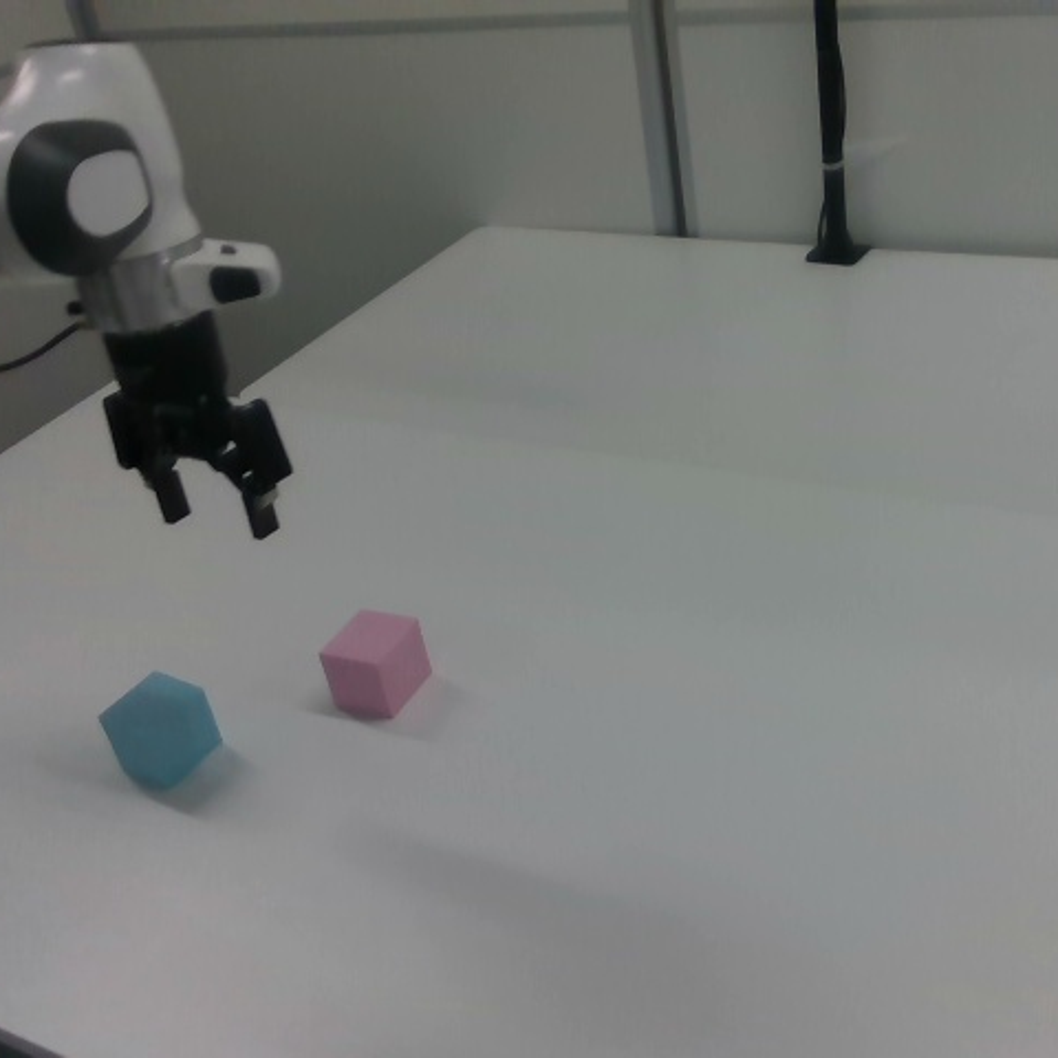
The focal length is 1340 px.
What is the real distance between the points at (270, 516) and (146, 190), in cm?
24.9
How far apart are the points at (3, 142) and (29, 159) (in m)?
0.022
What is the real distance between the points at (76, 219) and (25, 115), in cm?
7.1
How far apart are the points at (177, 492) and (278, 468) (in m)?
0.119
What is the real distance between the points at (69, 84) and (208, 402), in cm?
22.4
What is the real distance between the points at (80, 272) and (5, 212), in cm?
5.6
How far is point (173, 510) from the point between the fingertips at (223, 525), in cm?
4.6
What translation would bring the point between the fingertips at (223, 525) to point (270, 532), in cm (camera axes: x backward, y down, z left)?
2.4, 0.5, -4.2
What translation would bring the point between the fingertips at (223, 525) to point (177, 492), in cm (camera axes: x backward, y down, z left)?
-1.4, -2.5, 4.0
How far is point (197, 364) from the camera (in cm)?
92.1
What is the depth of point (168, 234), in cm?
87.8
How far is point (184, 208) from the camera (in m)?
0.896
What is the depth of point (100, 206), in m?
0.792
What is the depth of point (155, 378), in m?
0.911
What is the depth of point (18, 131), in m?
0.771
